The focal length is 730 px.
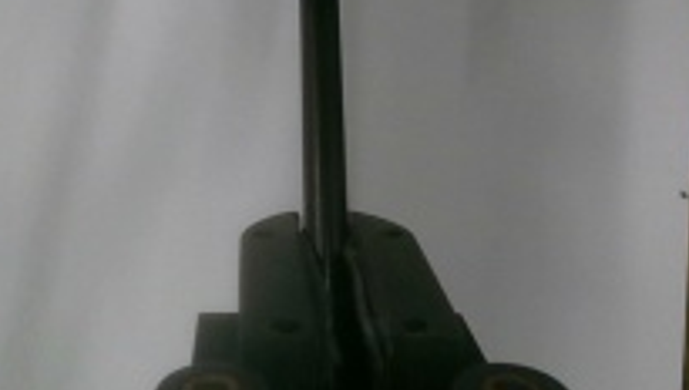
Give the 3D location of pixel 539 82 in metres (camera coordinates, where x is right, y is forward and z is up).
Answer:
(0.051, 0.205, 0.030)

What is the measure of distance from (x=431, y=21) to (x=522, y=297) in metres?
0.077

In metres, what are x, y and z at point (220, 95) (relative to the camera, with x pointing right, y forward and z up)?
(-0.031, 0.181, 0.025)

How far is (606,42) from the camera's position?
0.215 m

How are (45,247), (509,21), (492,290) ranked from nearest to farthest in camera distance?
(45,247) < (492,290) < (509,21)

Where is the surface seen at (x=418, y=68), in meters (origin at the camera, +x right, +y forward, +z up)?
(0.019, 0.197, 0.033)

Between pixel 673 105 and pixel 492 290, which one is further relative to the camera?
pixel 673 105

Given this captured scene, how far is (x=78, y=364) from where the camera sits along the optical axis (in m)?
0.151

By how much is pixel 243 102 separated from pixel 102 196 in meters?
0.042

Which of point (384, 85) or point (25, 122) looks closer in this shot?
point (25, 122)

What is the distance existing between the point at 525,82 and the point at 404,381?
0.472 ft

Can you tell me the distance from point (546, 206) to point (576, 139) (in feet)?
0.072

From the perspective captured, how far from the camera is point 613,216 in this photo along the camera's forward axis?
0.643 ft

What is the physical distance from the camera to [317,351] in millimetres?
77

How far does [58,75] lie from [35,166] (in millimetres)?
24

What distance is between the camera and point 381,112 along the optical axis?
0.623ft

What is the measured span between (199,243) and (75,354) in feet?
0.122

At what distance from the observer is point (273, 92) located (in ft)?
0.607

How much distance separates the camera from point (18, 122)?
6.51 inches

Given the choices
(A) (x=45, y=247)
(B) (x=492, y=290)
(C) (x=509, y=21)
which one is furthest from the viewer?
(C) (x=509, y=21)

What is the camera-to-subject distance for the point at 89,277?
0.516 feet

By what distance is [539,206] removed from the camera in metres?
0.192

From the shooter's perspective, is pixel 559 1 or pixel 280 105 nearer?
pixel 280 105
